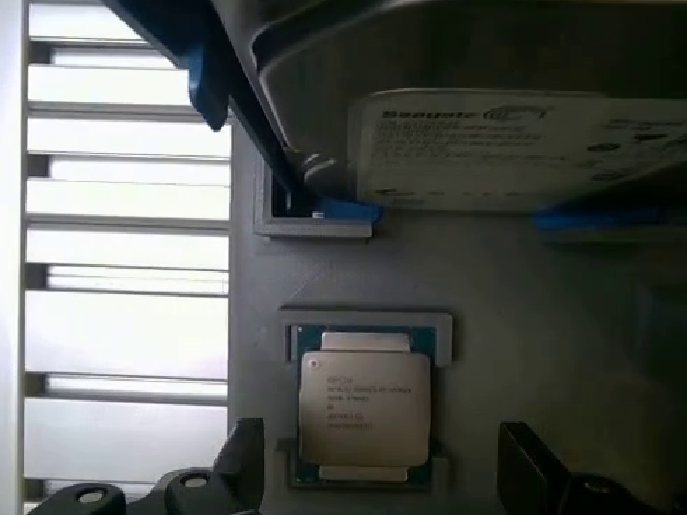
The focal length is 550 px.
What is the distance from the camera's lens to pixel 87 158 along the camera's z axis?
0.20 metres

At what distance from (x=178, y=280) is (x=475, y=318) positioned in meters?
0.10

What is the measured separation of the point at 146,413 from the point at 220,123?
0.513 feet

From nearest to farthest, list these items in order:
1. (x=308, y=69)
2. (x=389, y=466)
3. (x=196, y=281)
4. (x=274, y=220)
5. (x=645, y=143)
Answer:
(x=308, y=69), (x=645, y=143), (x=274, y=220), (x=389, y=466), (x=196, y=281)

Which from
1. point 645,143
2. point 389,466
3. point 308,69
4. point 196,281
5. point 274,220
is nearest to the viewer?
point 308,69

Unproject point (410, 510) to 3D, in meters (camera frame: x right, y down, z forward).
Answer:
(0.023, 0.088, 0.189)

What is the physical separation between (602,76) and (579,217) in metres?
0.12

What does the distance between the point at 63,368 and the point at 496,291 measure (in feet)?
0.52

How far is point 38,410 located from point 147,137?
10.8cm

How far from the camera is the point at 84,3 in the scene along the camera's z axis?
197mm

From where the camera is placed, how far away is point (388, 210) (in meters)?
0.19

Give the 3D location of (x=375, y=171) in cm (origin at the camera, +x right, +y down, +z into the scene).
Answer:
(0.7, -1.8, 11.9)

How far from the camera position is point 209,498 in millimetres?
94

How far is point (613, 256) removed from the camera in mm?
188

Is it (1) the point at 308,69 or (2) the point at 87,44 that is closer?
(1) the point at 308,69

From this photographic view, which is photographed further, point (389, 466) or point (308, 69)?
point (389, 466)

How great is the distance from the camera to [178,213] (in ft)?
0.65

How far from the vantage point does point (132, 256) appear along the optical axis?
19.7cm

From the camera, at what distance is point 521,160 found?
10.4cm

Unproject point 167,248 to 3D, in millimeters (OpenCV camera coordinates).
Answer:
(-63, -3, 197)

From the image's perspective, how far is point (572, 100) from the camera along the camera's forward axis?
2.76 inches

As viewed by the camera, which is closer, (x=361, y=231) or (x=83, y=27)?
(x=361, y=231)

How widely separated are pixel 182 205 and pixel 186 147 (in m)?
0.02
